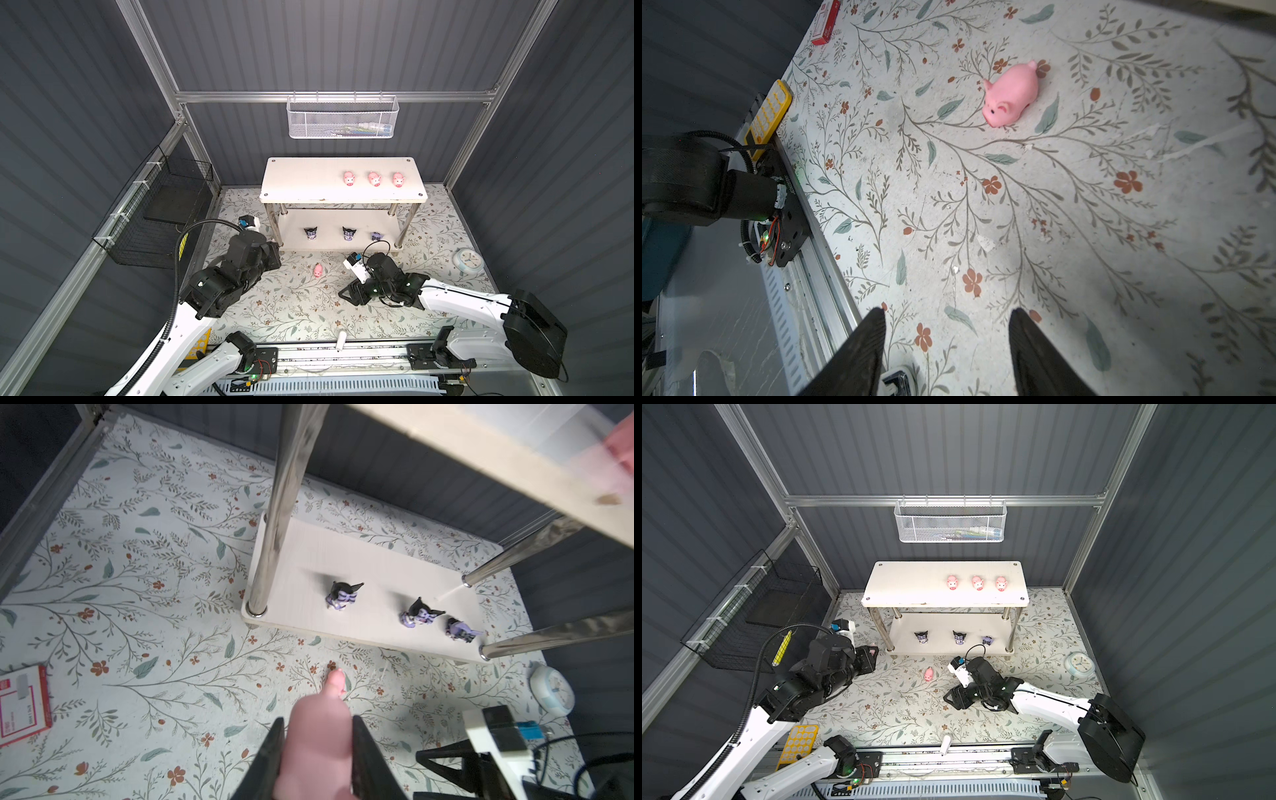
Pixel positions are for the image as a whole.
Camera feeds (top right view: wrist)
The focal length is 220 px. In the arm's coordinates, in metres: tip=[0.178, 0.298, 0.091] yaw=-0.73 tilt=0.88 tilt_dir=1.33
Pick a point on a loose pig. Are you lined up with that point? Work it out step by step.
Loose pig: pixel (1010, 96)
Spot straight below the gripper: (999, 295)
Gap right in the picture ≈ 0.025 m
Gap up in the picture ≈ 0.131 m
Picture right, in the arm's axes = (cos(yaw), sin(yaw)) = (cos(-0.73), sin(-0.73)) = (0.745, -0.667)
Picture up, in the arm's axes = (-sin(yaw), cos(yaw)) = (0.667, 0.745)
Move = gap right × picture right + gap up × picture up = 0.025 × (0.745, -0.667) + 0.131 × (0.667, 0.745) = (0.106, 0.081) m
Goal = tip + move = (0.178, 0.298) + (0.106, 0.081) = (0.284, 0.379) m
Distance to move = √(0.106² + 0.081²) = 0.133 m
Lined up (within 0.02 m)? 0.133 ≥ 0.02, so no
